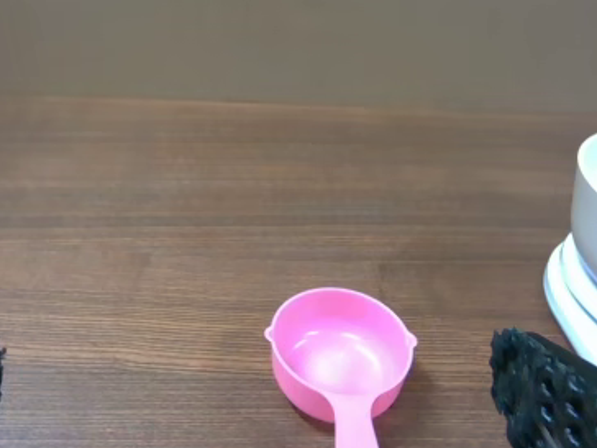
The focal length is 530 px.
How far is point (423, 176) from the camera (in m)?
0.491
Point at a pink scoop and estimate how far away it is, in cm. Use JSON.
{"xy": [341, 338], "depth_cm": 30.9}
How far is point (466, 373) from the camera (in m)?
0.303
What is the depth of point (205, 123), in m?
0.568
